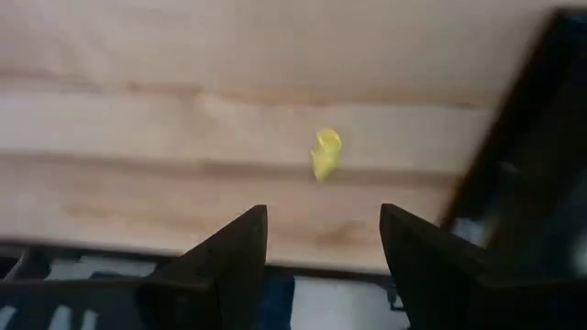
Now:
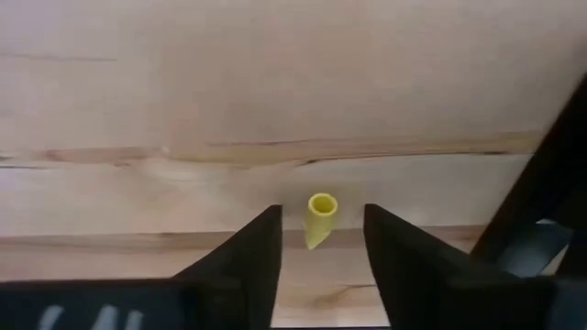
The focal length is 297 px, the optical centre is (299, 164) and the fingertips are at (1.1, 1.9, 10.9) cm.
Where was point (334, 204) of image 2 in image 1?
[338, 140]
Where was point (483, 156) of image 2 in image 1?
[457, 108]
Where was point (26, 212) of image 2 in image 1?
[103, 133]
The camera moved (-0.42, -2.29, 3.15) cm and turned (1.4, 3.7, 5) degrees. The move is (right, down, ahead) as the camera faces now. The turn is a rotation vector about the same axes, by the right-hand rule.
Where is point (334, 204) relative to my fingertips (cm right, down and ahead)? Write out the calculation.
In image 1: (338, 140)
Lens distortion: small
Without the rotation = (338, 140) rotated by (-1.4, -3.7, -5) degrees = (317, 145)
Parallax in y = 145 - 204 = -59 px
Pixels from centre = 145 - 164 = -19 px
Depth = (focal length * move down - pixels from centre * move ahead) / parallax = (297 * (-2.29) - (-19) * 3.15) / (-59) = (-680.13 - (-59.85)) / (-59) = -620.28 / (-59) = 10.5 cm
Right of the camera = (x - centre x) * depth / focal length = (334 - 299) * 10.5 / 297 = 1.2 cm
Down from the camera = (y - centre y) * depth / focal length = (204 - 164) * 10.5 / 297 = 1.4 cm
From the fingertips = (right, down, depth) - fingertips = (1.2, 1.4, 10.5) - (1.1, 1.9, 10.9) = (0.1, -0.5, -0.4) cm
Is that point where the fingertips would close? yes
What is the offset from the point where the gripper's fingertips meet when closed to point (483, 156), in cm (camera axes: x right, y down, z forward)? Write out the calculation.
In image 1: (457, 108)
Lens distortion: small
Without the rotation = (457, 108) rotated by (-1.4, -3.7, -5) degrees = (428, 105)
Parallax in x = 428 - 483 = -55 px
Pixels from centre = 428 - 299 = 129 px
Depth = (focal length * move right - pixels from centre * move ahead) / parallax = (297 * (-0.42) - 129 * 3.15) / (-55) = (-124.74 - 406.35) / (-55) = -531.09 / (-55) = 9.7 cm
Right of the camera = (x - centre x) * depth / focal length = (483 - 299) * 9.7 / 297 = 6.0 cm
Down from the camera = (y - centre y) * depth / focal length = (156 - 164) * 9.7 / 297 = -0.3 cm
From the fingertips = (right, down, depth) - fingertips = (6.0, -0.3, 9.7) - (1.1, 1.9, 10.9) = (4.9, -2.2, -1.2) cm
Is that point where the fingertips would close? no
